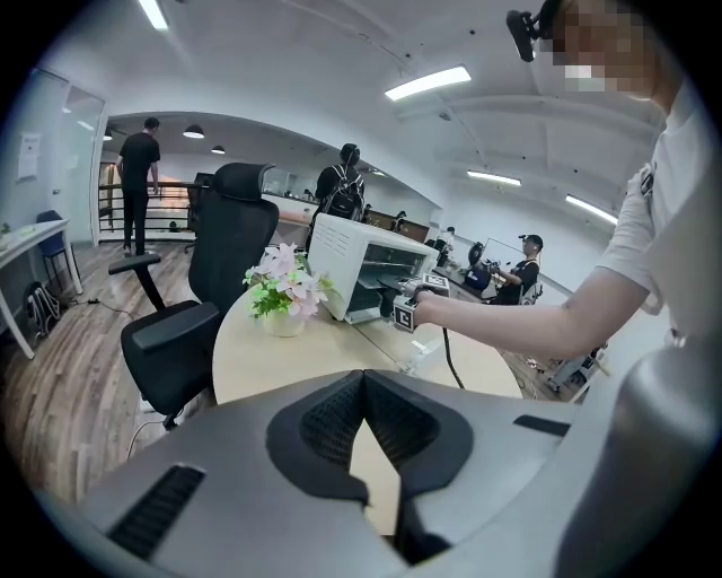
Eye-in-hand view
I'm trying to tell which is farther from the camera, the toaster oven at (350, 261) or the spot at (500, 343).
The toaster oven at (350, 261).
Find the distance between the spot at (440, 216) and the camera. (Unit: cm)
Around 511 cm.
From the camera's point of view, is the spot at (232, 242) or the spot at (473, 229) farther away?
The spot at (473, 229).
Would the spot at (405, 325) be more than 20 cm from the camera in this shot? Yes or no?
Yes.
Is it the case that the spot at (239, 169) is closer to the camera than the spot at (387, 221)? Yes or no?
Yes.
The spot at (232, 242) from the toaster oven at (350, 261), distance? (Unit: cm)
Around 53 cm.
